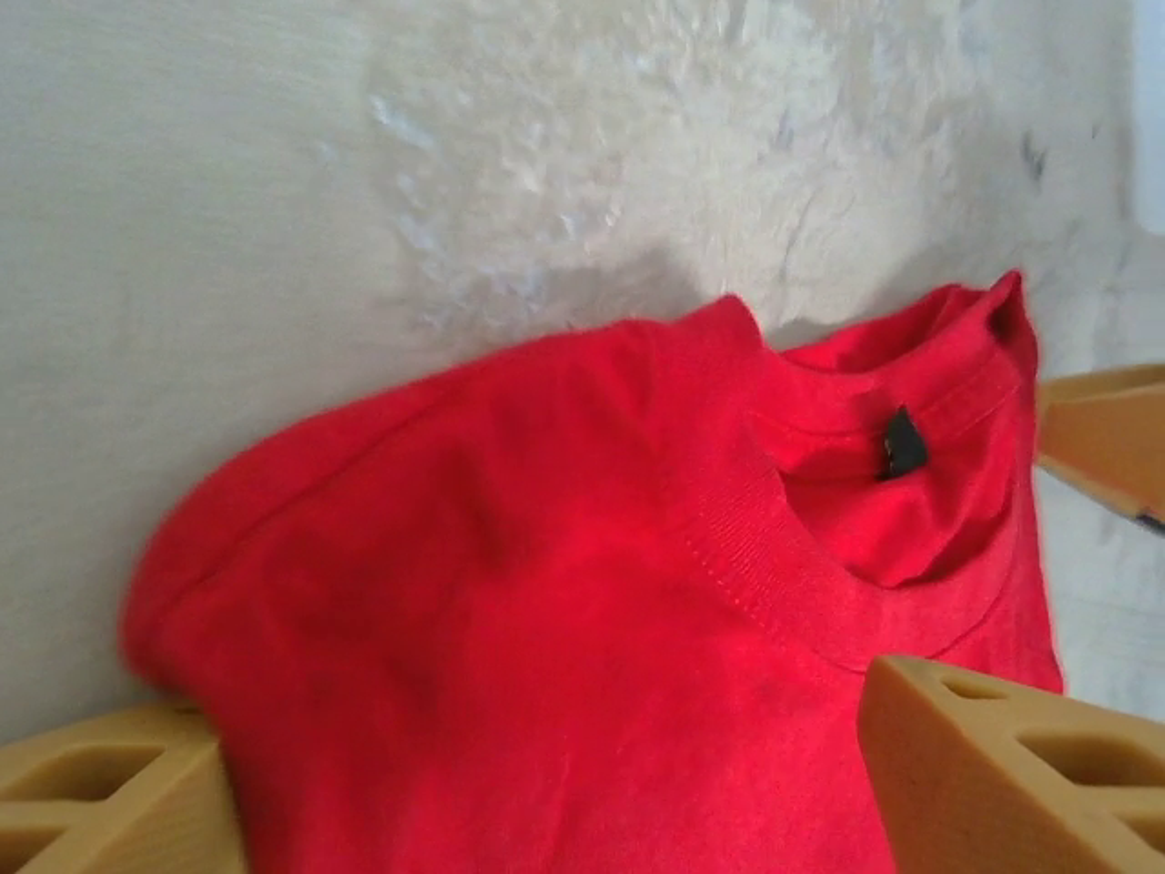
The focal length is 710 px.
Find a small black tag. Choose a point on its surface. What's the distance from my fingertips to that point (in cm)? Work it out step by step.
Where the fingertips would meet: pixel (581, 691), depth ≈ 9.4 cm
Small black tag: pixel (903, 445), depth ≈ 17.7 cm
Forward = object depth − fingertip depth = 17.7 − 9.4 = 8.3 cm
Right of the fingertips ≈ 8.2 cm
Down from the fingertips ≈ -3.1 cm
Straight-line distance = √(forward² + right² + down²) = √(8.3² + 8.2² + (-3.1)²) = 12.1 cm
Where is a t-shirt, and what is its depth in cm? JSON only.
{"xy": [548, 605], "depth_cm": 10.7}
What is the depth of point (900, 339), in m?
0.199
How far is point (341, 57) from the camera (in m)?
0.098
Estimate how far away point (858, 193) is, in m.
0.195
